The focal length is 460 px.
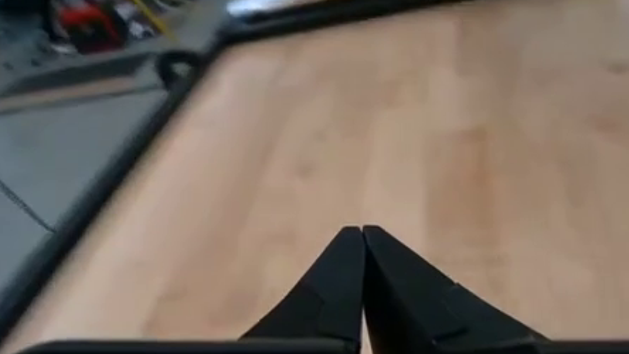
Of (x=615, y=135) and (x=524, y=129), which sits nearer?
(x=615, y=135)

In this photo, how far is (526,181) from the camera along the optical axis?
31.6cm

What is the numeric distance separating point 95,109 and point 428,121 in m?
2.90

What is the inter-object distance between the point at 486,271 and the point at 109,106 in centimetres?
295.9

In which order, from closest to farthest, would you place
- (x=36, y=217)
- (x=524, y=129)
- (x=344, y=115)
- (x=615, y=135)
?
(x=615, y=135) → (x=524, y=129) → (x=344, y=115) → (x=36, y=217)

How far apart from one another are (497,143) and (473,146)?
18 millimetres

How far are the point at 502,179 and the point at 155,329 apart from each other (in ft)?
0.86

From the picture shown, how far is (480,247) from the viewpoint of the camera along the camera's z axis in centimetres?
28.6

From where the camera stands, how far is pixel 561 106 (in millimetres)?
368

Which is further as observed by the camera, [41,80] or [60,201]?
[41,80]

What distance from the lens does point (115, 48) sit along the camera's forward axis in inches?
147.45

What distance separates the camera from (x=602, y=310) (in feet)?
0.77

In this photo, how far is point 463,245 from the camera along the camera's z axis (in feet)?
0.95

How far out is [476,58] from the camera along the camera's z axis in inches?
18.25

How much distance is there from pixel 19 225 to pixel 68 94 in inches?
57.66

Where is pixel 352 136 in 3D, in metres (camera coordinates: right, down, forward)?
(0.034, -0.037, 0.419)

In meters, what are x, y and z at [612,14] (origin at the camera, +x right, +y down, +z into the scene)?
(0.304, -0.165, 0.458)

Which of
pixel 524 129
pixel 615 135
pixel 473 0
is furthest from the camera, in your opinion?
pixel 473 0

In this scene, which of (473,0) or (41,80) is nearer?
(473,0)

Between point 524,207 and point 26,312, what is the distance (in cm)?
37.7

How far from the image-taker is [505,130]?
14.35 inches

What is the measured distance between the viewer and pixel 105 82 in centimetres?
321.2

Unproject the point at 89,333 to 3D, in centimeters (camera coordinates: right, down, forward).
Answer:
(-15.7, 10.9, 32.2)
